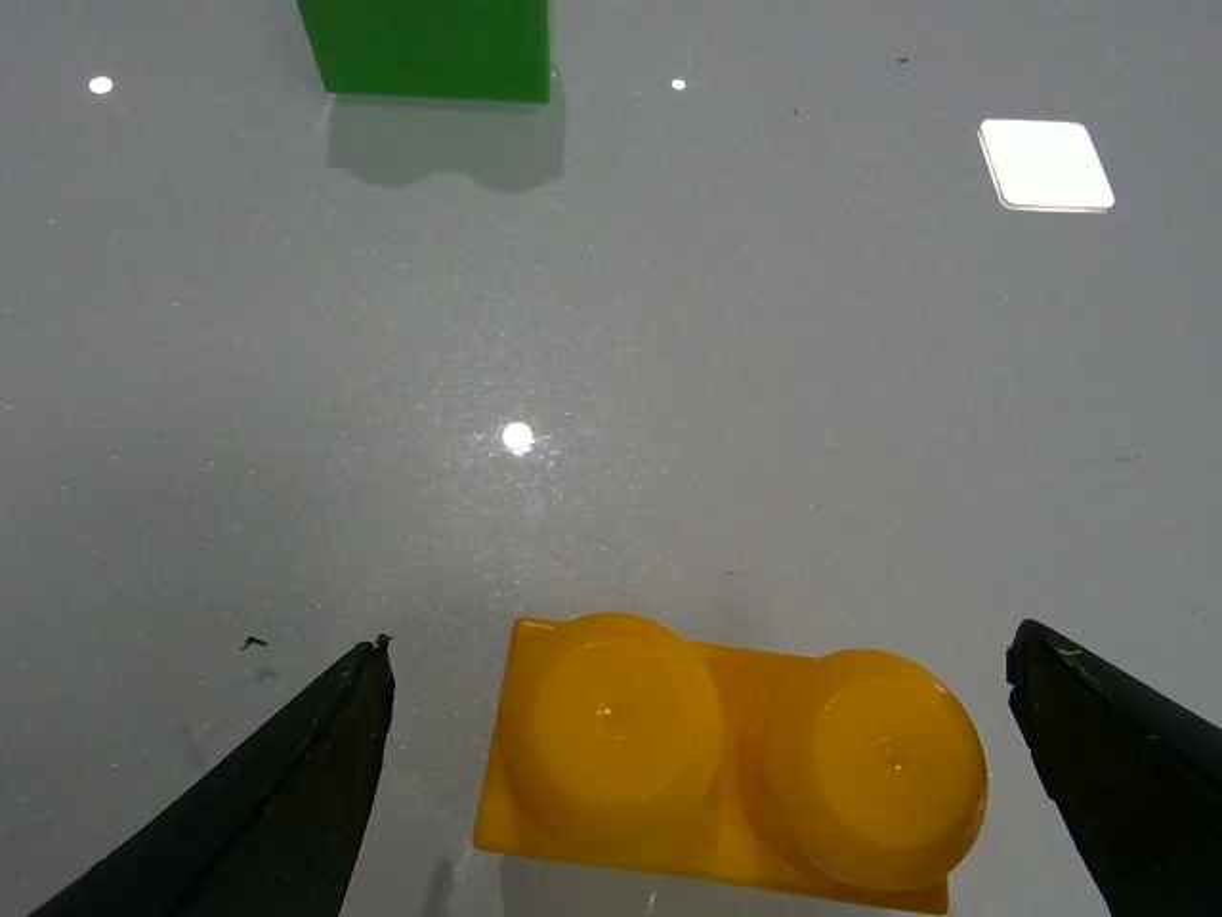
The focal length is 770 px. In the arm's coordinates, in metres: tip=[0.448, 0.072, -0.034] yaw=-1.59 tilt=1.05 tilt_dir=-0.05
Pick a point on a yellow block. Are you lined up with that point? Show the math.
Yellow block: pixel (737, 753)
Where the gripper would land if lowered straight down: (677, 630)
Offset right in the picture ≈ 0.007 m
Offset up in the picture ≈ -0.016 m
Picture right, in the arm's axes = (cos(yaw), sin(yaw)) = (cos(-1.59), sin(-1.59)) = (-0.019, -1.000)
Picture up, in the arm's axes = (-sin(yaw), cos(yaw)) = (1.000, -0.019)
Move = offset right × picture right + offset up × picture up = 0.007 × (-0.019, -1.000) + (-0.016) × (1.000, -0.019) = (-0.016, -0.007) m
Target = tip + move = (0.448, 0.072) + (-0.016, -0.007) = (0.432, 0.065) m
Distance to move = √((-0.016)² + (-0.007)²) = 0.017 m
Lined up (within 0.02 m)? 0.017 < 0.02, so yes
